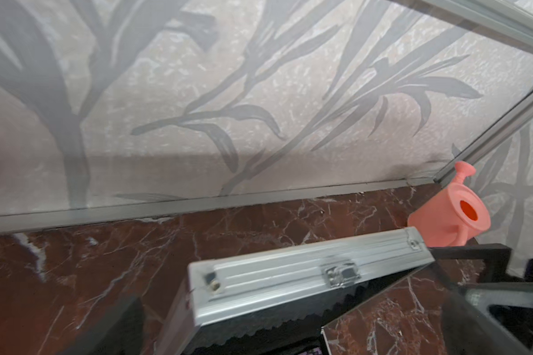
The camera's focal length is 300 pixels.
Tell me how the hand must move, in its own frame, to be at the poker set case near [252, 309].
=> 2.3 cm to the left, 7.9 cm down and 5.7 cm forward
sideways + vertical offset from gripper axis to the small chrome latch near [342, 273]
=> 3.7 cm to the right and 9.2 cm down
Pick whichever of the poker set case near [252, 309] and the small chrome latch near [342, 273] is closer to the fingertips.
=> poker set case
